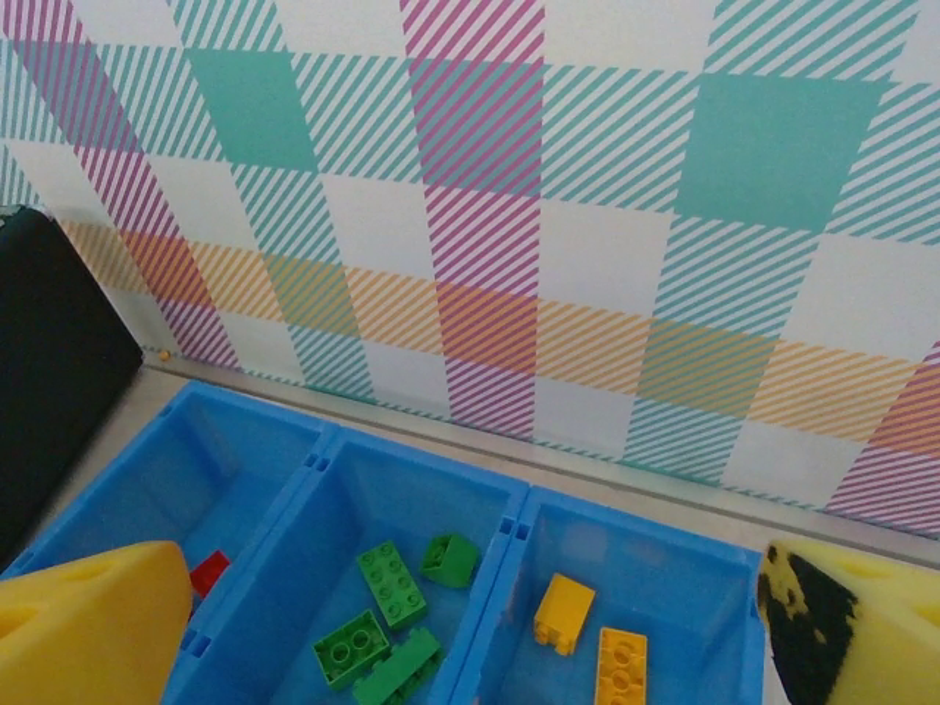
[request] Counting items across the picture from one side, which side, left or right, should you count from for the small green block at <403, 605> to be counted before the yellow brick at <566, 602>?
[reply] Left.
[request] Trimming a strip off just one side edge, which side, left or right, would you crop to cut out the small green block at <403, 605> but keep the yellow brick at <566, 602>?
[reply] Left.
